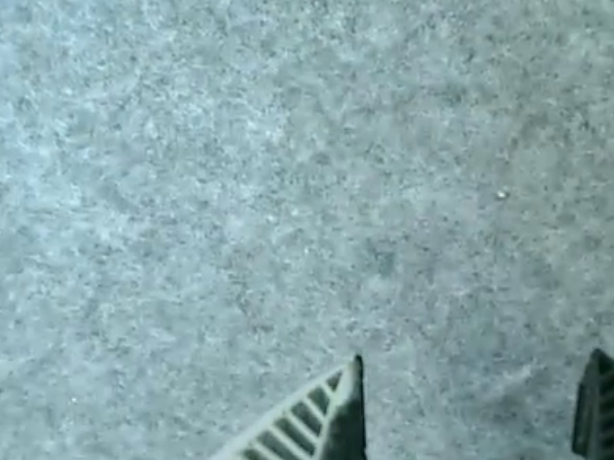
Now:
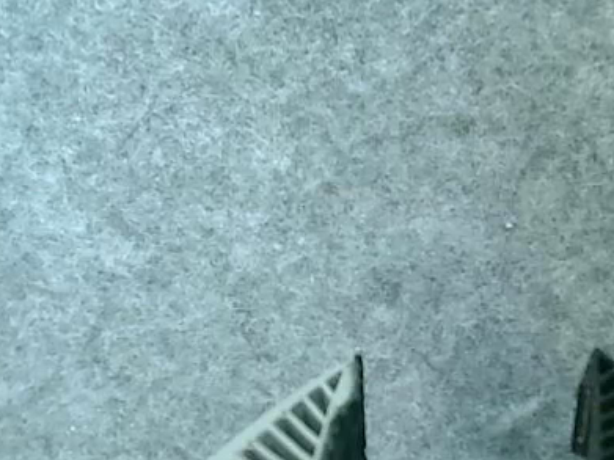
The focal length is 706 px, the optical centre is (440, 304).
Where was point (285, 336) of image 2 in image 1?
[280, 307]
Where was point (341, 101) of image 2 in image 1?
[332, 70]
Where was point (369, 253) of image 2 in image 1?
[363, 224]
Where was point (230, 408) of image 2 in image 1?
[228, 379]
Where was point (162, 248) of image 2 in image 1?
[157, 221]
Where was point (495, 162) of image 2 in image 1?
[487, 131]
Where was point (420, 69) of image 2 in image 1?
[411, 38]
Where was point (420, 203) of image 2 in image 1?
[412, 173]
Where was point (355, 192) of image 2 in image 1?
[348, 162]
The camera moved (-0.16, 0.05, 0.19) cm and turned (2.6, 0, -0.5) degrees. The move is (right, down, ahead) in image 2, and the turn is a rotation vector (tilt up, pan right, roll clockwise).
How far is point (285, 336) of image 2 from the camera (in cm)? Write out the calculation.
In image 1: (280, 307)
Lens distortion: small
With the camera's turn undone = (280, 307) rotated by (-2.6, 0, 0.5) degrees = (280, 338)
Disparity in x = 280 - 285 = -5 px, too small to triangulate
Depth ~ 16.9 cm
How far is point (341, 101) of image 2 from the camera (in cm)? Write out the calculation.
In image 1: (332, 70)
Lens distortion: small
With the camera's turn undone = (332, 70) rotated by (-2.6, 0, 0.5) degrees = (335, 104)
Disparity in x = 335 - 341 = -6 px, too small to triangulate
Depth ~ 17.2 cm
